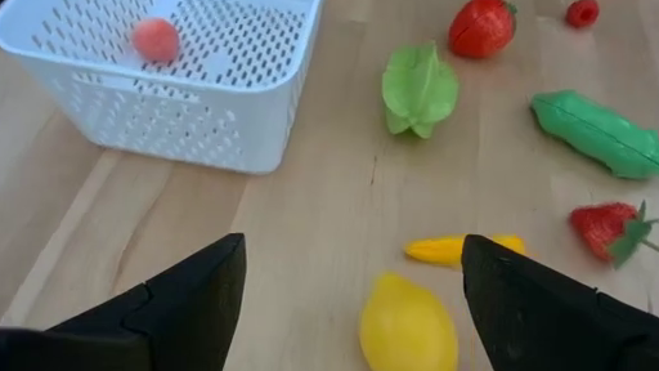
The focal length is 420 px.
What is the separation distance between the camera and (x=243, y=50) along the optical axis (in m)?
0.304

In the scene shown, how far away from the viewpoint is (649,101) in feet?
1.068

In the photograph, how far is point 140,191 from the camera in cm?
24.0

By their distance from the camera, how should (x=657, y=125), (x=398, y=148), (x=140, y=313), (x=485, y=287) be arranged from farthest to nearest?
1. (x=657, y=125)
2. (x=398, y=148)
3. (x=485, y=287)
4. (x=140, y=313)

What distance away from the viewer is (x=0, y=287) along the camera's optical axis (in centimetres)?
20.3

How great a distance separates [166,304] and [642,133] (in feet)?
1.002

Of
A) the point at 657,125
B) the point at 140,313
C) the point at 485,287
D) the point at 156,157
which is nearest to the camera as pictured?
the point at 140,313

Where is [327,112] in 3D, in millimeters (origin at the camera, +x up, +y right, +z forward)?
(50, -2, 287)

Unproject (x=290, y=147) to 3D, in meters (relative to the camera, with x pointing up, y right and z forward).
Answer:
(0.025, -0.026, 0.268)

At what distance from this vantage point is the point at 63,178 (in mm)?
239

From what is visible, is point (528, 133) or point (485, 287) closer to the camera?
point (485, 287)

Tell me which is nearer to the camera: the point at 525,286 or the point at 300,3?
the point at 525,286

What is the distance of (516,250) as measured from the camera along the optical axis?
9.34 inches

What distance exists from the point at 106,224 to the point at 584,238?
277 millimetres

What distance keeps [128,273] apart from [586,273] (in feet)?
0.837

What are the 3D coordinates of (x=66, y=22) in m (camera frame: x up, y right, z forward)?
(0.090, -0.146, 0.221)

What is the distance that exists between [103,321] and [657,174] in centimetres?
32.0

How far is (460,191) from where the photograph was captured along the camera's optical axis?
264 mm

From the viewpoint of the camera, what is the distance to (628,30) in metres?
0.370

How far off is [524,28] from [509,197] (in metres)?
0.176

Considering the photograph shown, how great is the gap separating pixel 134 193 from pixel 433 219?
0.581 ft

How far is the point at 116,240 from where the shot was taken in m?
0.223

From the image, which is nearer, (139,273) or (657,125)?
(139,273)
